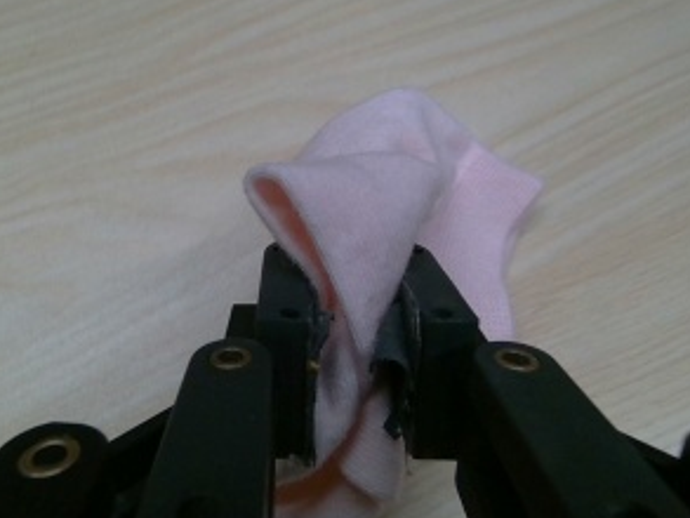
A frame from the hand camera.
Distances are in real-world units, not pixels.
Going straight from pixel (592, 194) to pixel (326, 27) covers 9.5 cm.
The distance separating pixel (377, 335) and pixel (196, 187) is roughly 7.6 cm.
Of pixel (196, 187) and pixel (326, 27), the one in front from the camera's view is pixel (196, 187).
